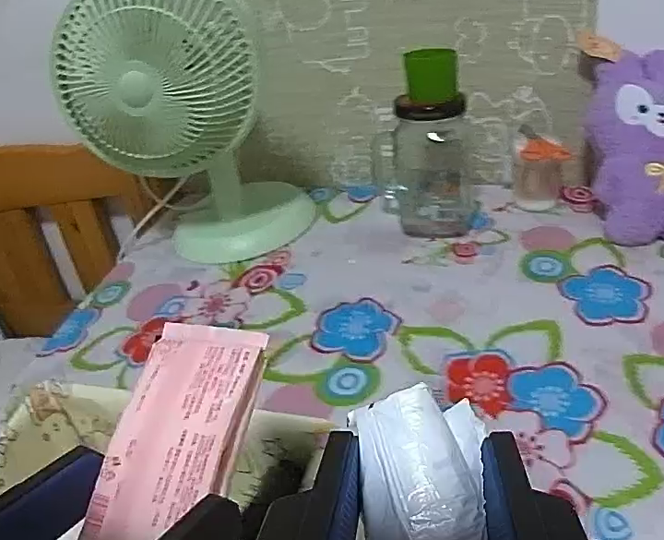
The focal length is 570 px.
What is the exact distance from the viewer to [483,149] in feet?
2.162

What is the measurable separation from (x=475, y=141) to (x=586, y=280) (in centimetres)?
25.1

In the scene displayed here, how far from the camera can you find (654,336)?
39.4 cm

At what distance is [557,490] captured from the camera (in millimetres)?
296

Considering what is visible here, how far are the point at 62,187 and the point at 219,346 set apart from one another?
2.476ft

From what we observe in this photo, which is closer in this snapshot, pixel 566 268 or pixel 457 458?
pixel 457 458

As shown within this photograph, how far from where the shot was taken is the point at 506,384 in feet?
1.261

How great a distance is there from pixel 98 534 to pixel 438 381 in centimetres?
30.3

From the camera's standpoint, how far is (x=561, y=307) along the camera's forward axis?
446 mm

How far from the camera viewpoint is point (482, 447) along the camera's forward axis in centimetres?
11.0

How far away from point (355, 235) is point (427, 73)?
0.626ft

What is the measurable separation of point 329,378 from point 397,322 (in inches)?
3.22

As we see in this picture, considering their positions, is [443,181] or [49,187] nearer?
[443,181]

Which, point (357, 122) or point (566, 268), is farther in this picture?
point (357, 122)

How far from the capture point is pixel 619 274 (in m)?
0.471

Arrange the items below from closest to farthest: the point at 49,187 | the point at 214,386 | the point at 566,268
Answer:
the point at 214,386 < the point at 566,268 < the point at 49,187

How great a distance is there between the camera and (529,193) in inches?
23.05

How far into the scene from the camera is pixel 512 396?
374 millimetres

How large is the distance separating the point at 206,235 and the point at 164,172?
101 millimetres

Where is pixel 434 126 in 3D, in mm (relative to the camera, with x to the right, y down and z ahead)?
(94, -136, 517)

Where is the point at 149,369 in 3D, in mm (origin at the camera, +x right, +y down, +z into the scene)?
(-55, 29, 164)

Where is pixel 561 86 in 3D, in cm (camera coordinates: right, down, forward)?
(25.6, -21.5, 59.1)

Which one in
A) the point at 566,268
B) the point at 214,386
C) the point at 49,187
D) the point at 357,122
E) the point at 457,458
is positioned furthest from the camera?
the point at 49,187
